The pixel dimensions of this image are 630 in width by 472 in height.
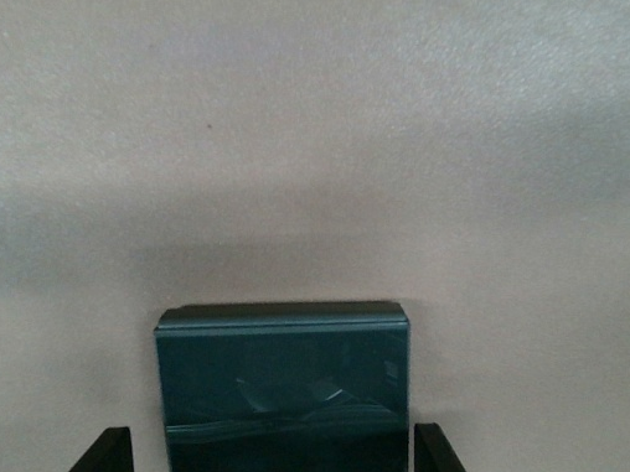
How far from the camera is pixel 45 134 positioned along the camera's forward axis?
0.454 feet

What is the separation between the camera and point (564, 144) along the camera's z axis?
0.14m

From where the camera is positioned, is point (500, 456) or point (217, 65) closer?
point (217, 65)

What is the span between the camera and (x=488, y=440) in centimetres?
15.6

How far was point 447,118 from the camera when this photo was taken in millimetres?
139

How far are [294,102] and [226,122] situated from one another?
0.066ft

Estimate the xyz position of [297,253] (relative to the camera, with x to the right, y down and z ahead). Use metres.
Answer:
(-0.005, 0.005, 0.145)

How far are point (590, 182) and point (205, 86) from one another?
0.378 feet

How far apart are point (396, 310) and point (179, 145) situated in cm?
7.9

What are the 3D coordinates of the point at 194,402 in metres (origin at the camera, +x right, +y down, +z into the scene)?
(-0.035, 0.048, 0.136)

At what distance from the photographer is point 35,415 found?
0.498ft

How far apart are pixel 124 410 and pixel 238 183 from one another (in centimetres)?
8.3

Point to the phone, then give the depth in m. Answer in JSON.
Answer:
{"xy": [283, 425], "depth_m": 0.137}

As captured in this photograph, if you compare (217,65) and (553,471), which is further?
(553,471)

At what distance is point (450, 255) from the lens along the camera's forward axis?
14.5 cm

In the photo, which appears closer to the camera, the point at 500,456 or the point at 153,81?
the point at 153,81

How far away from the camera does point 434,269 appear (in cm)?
14.6

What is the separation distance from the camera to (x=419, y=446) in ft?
0.45
